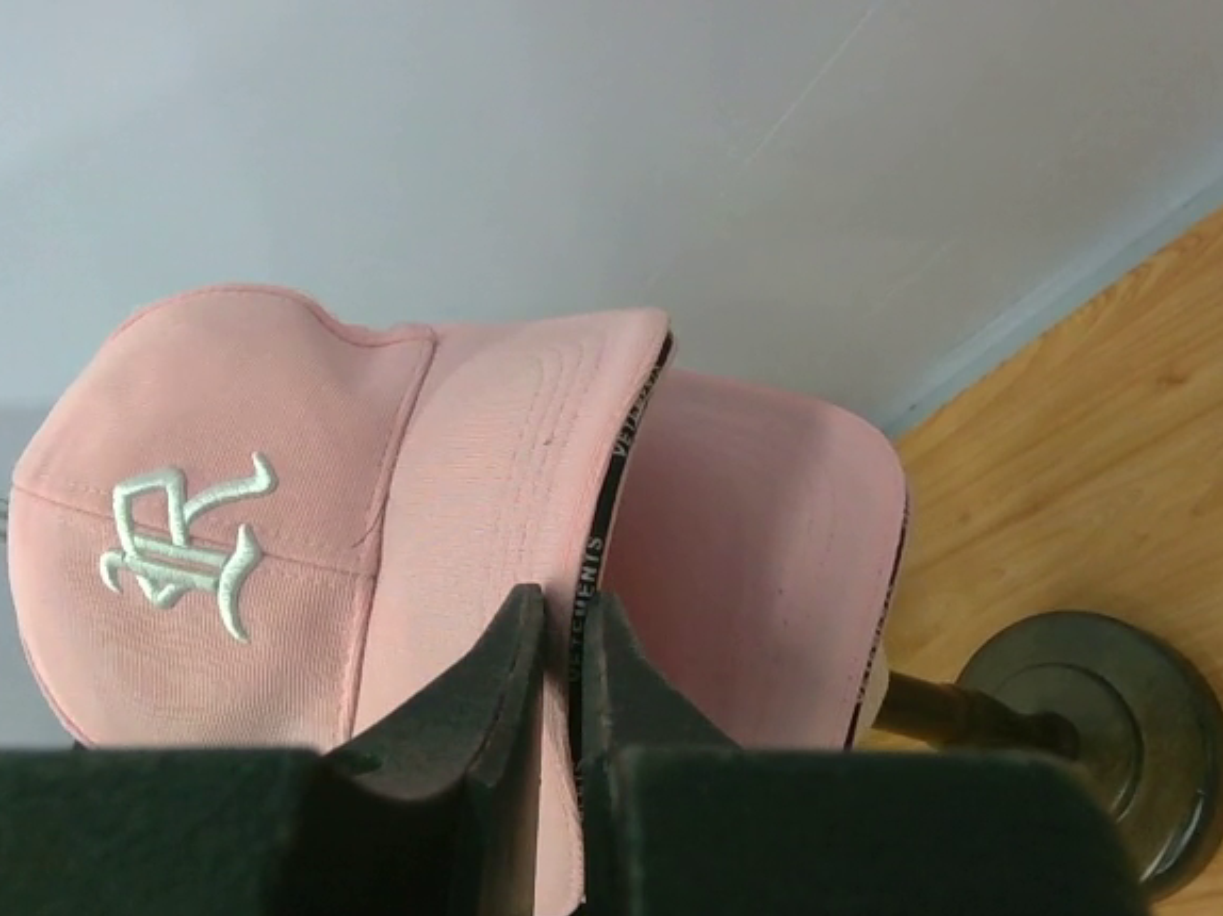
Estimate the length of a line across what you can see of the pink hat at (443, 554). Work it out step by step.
Real size: about 20.0 cm
Endpoints: (56, 406), (862, 715)
Size in pixels = sqrt((862 - 56)^2 + (715 - 406)^2) = 863 px
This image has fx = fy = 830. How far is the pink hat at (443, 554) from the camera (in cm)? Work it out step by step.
Depth = focal length * real size / size in pixels = 830 * 20.0 / 863 = 19.2 cm
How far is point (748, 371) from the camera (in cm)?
64.4
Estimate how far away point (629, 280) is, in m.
0.573
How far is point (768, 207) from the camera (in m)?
0.523
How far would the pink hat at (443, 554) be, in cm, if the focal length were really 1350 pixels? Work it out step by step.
Depth = focal length * real size / size in pixels = 1350 * 20.0 / 863 = 31.3 cm
